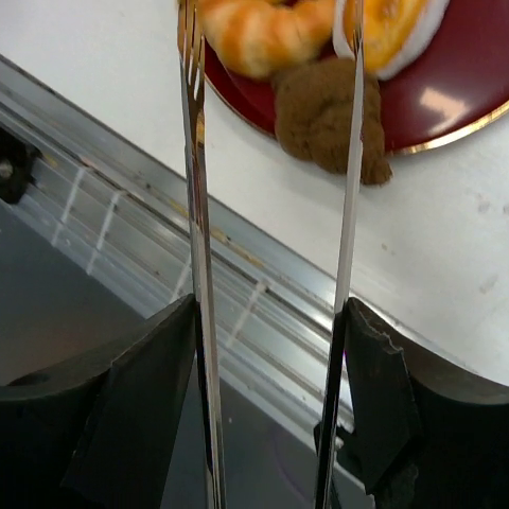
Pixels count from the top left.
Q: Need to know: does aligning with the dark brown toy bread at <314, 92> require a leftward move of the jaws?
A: No
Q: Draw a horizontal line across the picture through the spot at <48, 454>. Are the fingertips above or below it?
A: Above
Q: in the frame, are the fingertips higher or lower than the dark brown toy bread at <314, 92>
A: Lower
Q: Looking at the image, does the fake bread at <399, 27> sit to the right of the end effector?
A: Yes
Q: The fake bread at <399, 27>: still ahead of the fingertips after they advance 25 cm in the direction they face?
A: No
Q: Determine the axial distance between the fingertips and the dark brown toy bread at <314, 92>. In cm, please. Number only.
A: 15.4
